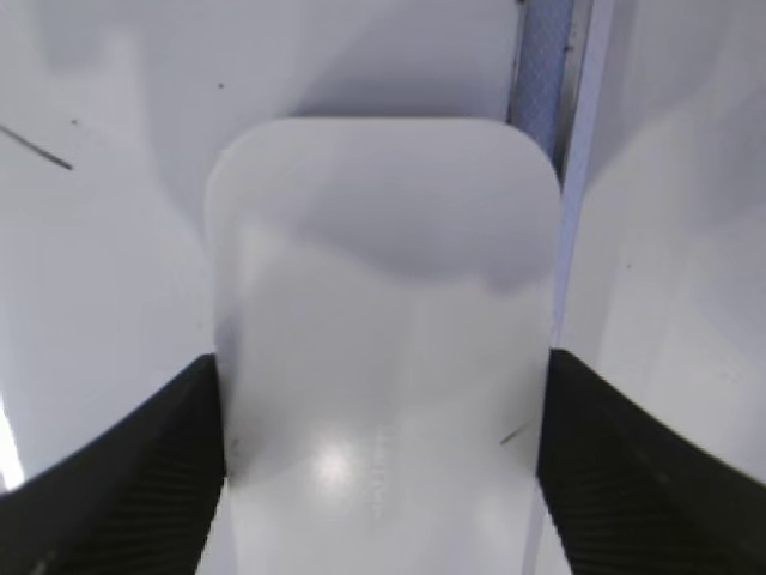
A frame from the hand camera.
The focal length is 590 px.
1. Robot, is the eraser near (383, 276) under 2 centimeters from your finger tips? Return a boolean.
false
